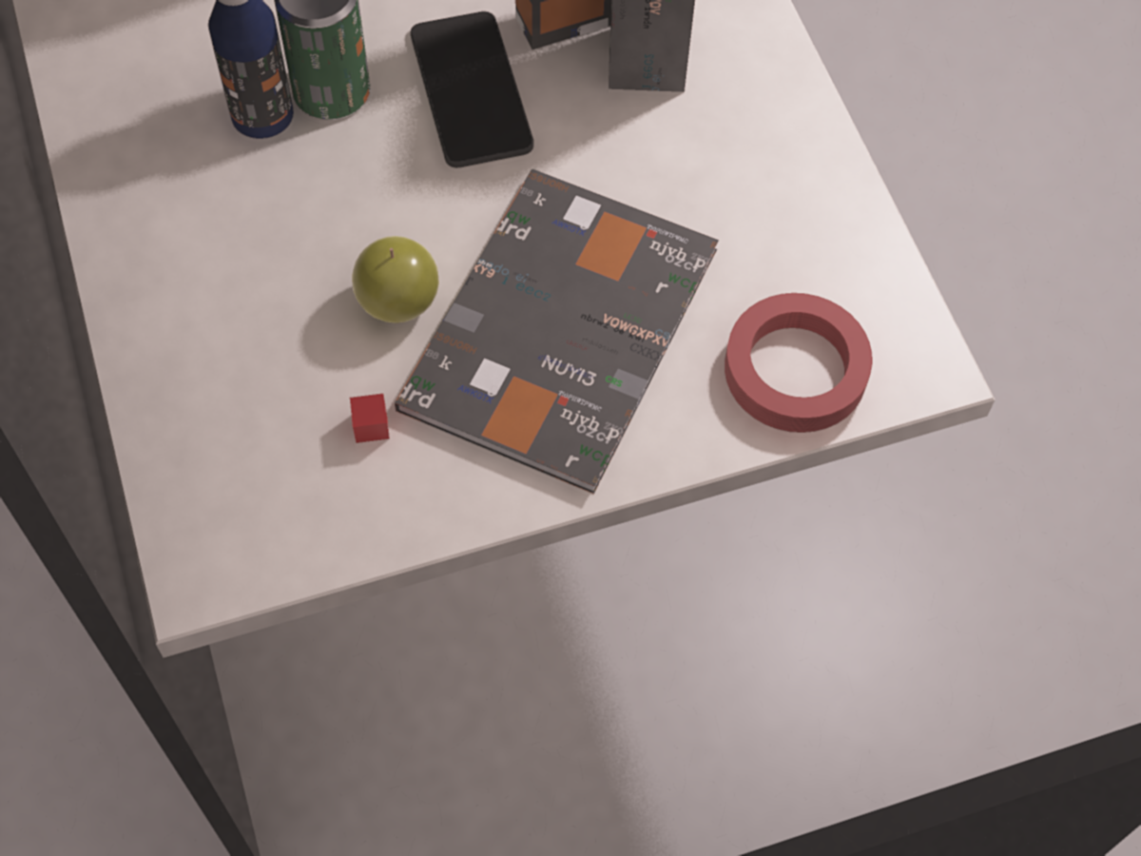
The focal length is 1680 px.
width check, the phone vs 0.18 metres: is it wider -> no
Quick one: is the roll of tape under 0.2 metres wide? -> yes
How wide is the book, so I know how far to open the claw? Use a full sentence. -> The true width of the book is 0.17 metres.
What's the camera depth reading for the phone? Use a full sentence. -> Relative to the camera, the phone sits at a depth of 1.43 metres.
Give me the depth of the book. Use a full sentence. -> The depth of the book is 1.31 metres.
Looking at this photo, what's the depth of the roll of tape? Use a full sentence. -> From where the picture was taken, the roll of tape is about 1.31 metres away.
